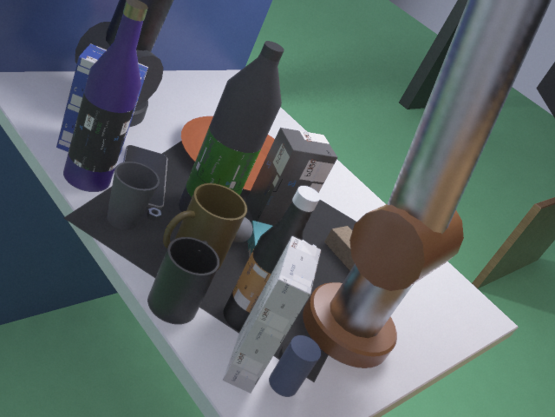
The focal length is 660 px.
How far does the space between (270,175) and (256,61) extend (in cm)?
22.1

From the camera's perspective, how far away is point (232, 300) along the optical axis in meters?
0.908

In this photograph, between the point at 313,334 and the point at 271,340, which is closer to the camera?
the point at 271,340

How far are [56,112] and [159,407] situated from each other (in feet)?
2.819

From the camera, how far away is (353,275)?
933 millimetres

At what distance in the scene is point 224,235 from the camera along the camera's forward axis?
94.0 cm

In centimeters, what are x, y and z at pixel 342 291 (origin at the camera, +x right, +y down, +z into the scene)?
(9.4, 11.9, 95.1)

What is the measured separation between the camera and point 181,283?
83.6 centimetres

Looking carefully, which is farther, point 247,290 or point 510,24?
point 247,290

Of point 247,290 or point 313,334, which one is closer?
point 247,290

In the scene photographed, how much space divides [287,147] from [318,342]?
31.3 centimetres

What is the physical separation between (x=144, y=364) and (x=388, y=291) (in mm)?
1041

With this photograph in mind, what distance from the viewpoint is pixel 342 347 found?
3.055ft

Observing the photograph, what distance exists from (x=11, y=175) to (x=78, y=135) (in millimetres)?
472

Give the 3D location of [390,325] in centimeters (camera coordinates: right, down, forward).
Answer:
(17.1, 17.7, 100.5)

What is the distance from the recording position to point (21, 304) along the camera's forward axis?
5.472ft

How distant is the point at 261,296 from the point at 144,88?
52.6cm

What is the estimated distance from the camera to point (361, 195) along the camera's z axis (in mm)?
1359

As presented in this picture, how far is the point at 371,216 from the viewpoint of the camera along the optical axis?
862 mm

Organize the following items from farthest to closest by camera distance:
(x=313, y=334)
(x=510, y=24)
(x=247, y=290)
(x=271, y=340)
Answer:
1. (x=313, y=334)
2. (x=247, y=290)
3. (x=271, y=340)
4. (x=510, y=24)

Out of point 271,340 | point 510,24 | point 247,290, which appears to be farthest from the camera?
point 247,290

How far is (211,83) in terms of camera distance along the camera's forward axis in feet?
4.875

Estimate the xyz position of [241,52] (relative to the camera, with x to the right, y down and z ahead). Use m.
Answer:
(-0.086, -0.372, 1.568)
